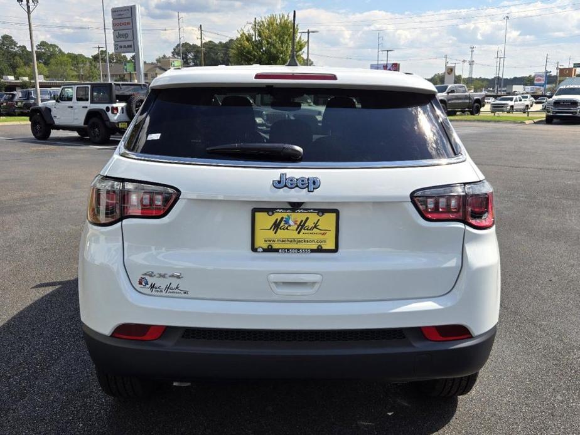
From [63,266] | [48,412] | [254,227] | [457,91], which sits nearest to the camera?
[254,227]

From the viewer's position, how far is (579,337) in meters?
3.64

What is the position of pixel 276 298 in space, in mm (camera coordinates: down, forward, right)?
(333, 2166, -56)

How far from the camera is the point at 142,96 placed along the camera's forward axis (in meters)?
15.3

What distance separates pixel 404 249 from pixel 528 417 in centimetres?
127

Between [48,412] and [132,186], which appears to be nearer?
[132,186]

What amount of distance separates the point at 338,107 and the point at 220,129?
557 mm

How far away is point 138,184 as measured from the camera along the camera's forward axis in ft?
7.23

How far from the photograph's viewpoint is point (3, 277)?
4770 mm

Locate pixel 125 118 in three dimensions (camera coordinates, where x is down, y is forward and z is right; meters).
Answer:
(-3.06, 16.14, -5.07)

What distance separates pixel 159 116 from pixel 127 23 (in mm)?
41554

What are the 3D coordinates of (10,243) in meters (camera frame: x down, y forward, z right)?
(0.29, 5.92, -3.16)

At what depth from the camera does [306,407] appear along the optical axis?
2.79m

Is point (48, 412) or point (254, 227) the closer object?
point (254, 227)

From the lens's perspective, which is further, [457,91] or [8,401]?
[457,91]

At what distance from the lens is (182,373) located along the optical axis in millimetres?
2195

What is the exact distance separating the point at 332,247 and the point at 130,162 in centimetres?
96

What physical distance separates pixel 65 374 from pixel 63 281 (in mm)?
1784

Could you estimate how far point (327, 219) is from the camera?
2158mm

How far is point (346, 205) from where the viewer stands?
2.15 m

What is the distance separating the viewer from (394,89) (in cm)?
245

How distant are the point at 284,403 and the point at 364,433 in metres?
0.47

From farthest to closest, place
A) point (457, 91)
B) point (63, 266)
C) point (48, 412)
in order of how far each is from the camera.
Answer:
point (457, 91) > point (63, 266) > point (48, 412)
